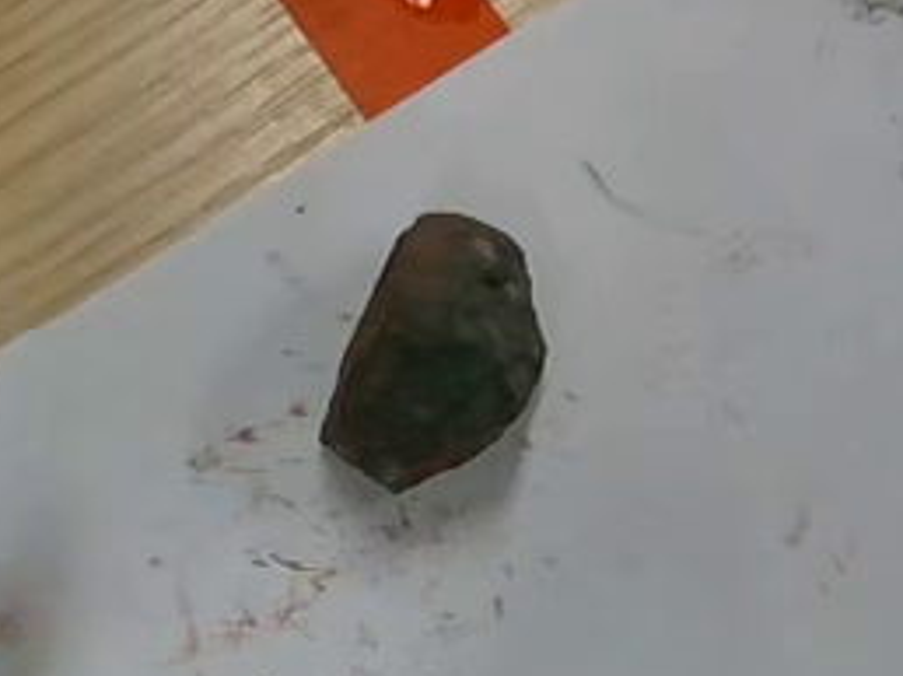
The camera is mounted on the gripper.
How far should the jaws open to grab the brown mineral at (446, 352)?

Roughly 18 mm

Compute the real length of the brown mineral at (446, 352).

Roughly 28 mm

